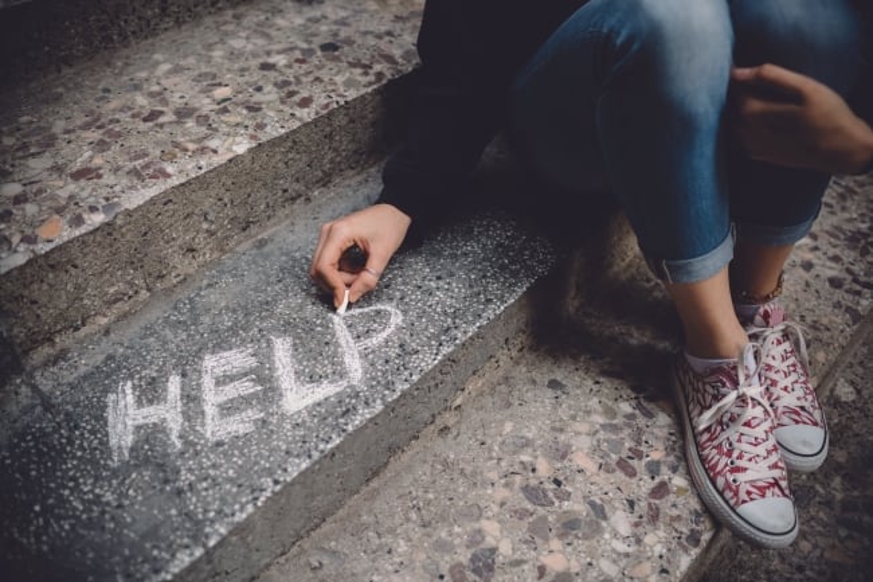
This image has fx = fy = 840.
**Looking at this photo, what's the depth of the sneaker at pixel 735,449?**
97.9 cm from the camera.

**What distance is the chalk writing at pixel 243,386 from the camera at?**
Roughly 94.2 cm.

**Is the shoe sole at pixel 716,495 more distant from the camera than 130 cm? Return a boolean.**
false

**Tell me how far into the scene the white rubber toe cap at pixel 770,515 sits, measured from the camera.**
Maybe 93.9 cm.

